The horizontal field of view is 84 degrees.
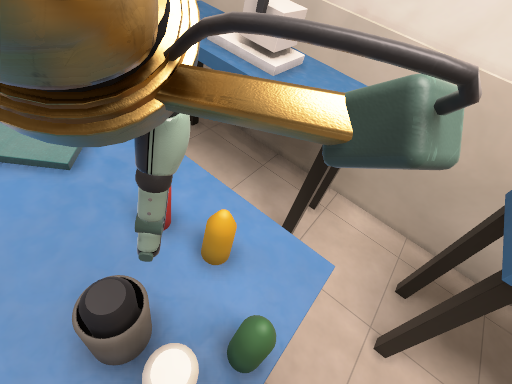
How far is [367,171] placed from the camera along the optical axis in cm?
169.1

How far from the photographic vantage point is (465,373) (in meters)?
1.27

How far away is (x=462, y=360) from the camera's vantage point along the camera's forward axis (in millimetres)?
1309

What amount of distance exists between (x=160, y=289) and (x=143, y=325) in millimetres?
123

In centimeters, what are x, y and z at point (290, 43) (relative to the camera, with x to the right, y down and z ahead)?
(14.2, -61.3, 116.3)

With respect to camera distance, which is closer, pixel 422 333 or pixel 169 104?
pixel 169 104

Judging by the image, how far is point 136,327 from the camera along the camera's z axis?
13.19 inches

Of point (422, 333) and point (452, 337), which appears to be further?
point (452, 337)

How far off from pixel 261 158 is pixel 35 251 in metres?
1.58

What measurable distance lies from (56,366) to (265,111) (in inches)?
19.01

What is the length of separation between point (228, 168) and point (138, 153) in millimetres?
1697

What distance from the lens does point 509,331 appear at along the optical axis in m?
1.47

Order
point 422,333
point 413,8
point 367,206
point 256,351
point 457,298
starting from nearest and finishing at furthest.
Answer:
point 256,351
point 457,298
point 422,333
point 413,8
point 367,206

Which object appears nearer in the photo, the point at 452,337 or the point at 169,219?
the point at 169,219

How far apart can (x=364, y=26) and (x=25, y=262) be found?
1528 mm

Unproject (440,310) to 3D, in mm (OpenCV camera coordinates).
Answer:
(627, 403, 958)

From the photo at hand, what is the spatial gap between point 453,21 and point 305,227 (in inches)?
46.28

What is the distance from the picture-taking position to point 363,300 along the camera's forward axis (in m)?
1.40

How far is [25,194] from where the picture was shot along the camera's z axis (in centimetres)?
53.7

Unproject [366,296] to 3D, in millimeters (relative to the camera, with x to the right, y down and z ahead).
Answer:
(557, 527, 1422)

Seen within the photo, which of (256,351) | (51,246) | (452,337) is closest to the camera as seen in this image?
(256,351)

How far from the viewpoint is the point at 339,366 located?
1173 millimetres

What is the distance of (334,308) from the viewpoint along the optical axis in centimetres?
134.0
